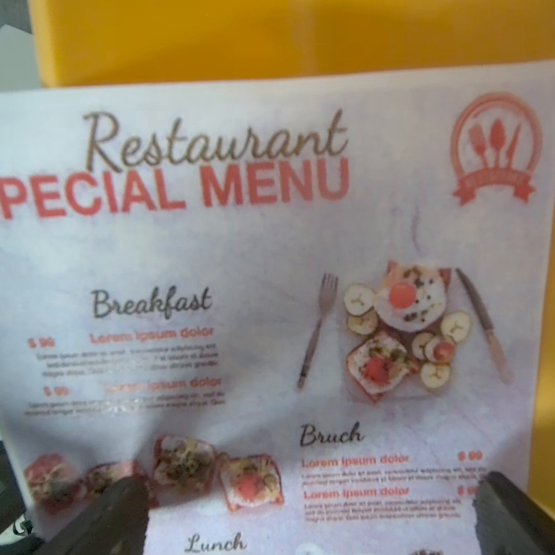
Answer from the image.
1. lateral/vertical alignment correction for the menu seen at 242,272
I'd say 1.7cm left and 5.5cm up.
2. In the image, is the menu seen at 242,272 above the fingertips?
Yes.
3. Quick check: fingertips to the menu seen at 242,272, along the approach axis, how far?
1.8cm forward.
